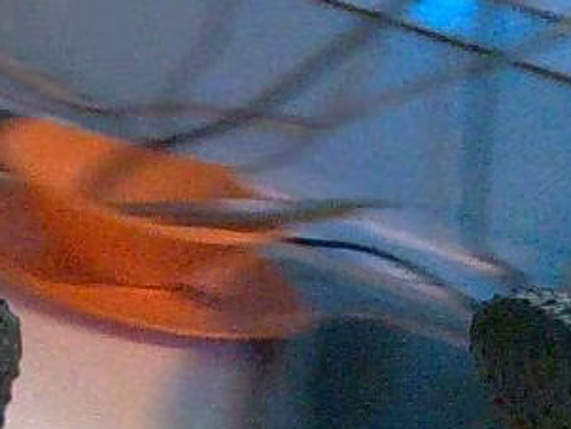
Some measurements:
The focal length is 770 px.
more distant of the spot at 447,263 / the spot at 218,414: spot at 447,263
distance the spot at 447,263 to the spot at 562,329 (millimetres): 568
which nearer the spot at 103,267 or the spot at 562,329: spot at 562,329
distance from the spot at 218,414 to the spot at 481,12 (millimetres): 384
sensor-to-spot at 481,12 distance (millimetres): 590
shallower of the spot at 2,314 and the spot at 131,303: spot at 2,314
